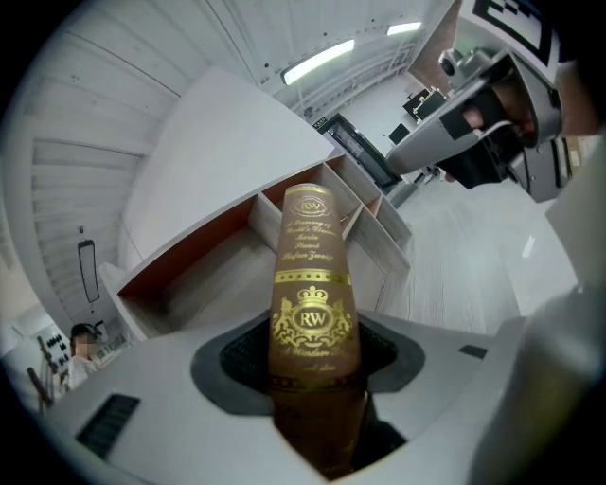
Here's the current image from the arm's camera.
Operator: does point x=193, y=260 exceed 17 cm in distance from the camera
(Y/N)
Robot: Y
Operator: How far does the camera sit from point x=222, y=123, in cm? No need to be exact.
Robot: About 67 cm from the camera.
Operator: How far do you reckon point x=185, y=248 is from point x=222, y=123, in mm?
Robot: My estimate is 934 mm.
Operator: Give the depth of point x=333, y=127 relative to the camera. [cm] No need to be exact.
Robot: Maybe 318 cm.
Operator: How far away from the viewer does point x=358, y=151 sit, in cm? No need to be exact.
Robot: About 327 cm.
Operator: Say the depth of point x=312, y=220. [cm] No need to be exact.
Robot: 9 cm, roughly.
